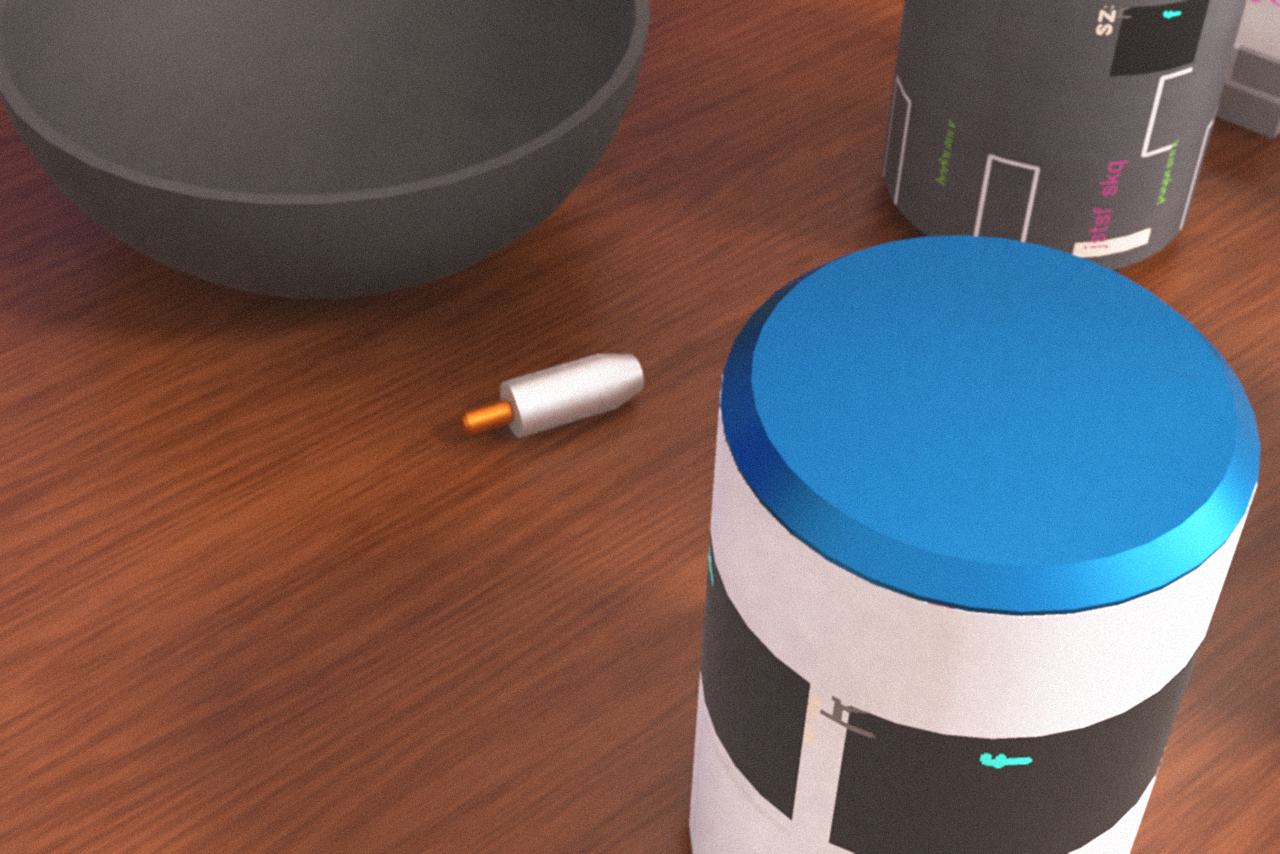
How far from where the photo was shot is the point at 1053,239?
443 mm

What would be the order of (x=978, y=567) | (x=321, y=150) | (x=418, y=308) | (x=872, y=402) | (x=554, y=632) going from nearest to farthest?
(x=978, y=567) < (x=872, y=402) < (x=554, y=632) < (x=418, y=308) < (x=321, y=150)

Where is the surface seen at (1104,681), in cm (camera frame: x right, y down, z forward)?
(6.1, 3.4, 25.9)

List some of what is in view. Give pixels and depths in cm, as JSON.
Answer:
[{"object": "plug", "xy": [558, 395], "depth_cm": 41.1}]

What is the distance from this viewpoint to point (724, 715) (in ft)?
0.975

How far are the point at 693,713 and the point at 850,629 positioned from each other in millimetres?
113

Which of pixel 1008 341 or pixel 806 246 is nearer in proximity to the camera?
pixel 1008 341

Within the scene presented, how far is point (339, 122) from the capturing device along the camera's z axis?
0.490 m

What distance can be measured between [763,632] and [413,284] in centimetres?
17.8

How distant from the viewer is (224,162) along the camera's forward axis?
1.564 feet

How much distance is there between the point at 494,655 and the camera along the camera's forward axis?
0.374 meters

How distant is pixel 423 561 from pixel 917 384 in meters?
0.150

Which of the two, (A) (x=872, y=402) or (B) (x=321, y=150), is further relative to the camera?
(B) (x=321, y=150)

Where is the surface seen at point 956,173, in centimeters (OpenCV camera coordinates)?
(7.1, -5.7, 44.3)

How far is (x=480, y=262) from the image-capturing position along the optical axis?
0.458 meters

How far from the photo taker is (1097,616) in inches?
9.77

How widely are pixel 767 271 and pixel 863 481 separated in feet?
0.681

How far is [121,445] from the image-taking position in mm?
412
